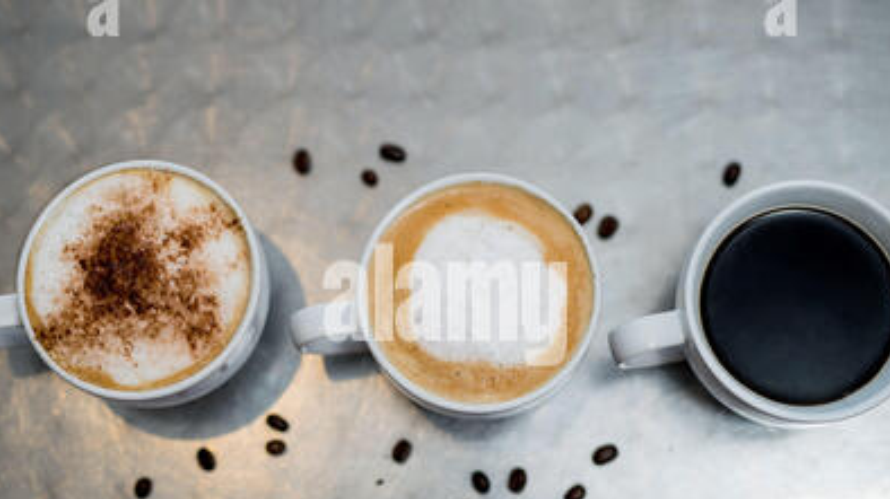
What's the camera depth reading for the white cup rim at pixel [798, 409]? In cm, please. 36.7
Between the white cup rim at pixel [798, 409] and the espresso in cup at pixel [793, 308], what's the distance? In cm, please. 4.4
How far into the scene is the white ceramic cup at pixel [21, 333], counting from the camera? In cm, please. 38.4
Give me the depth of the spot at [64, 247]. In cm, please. 38.1
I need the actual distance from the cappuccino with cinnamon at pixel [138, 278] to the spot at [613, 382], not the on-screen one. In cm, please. 21.0
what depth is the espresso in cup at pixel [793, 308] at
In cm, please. 38.4
